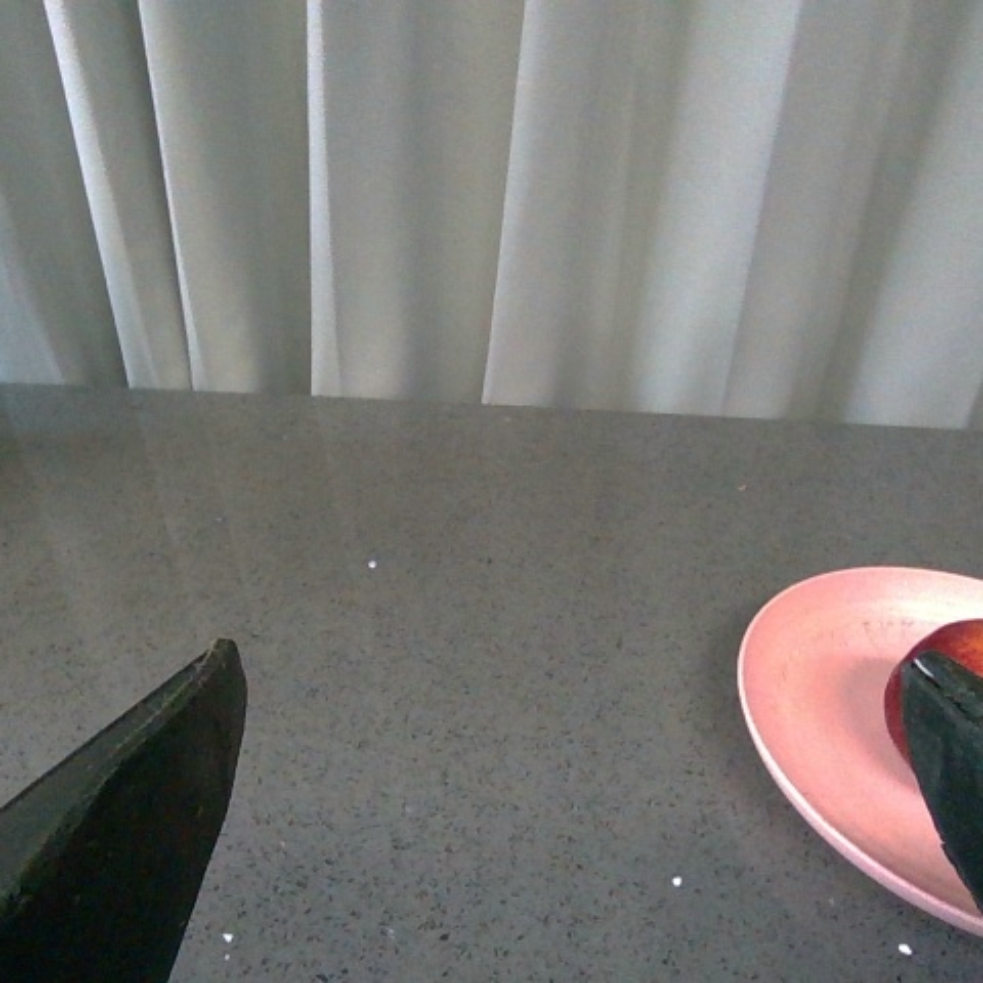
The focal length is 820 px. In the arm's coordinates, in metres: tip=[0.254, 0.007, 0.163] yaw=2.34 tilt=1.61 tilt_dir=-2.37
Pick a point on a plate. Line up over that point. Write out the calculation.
Plate: at (822, 646)
Where the gripper would land: below the image
Error right in the image ≈ 0.181 m
Error up in the image ≈ 0.284 m
Image right, in the arm's axes = (cos(yaw), sin(yaw)) = (cos(2.34), sin(2.34)) = (-0.696, 0.718)
Image up, in the arm's axes = (-sin(yaw), cos(yaw)) = (-0.718, -0.696)
Move = error right * image right + error up * image up = 0.181 * (-0.696, 0.718) + 0.284 * (-0.718, -0.696) = (-0.330, -0.068) m
Target = tip + move = (0.254, 0.007) + (-0.330, -0.068) = (-0.076, -0.061) m
Distance to move = sqrt((-0.330)^2 + (-0.068)^2) = 0.337 m
Lined up to begin with (within 0.02 m)? 0.337 >= 0.02, so no
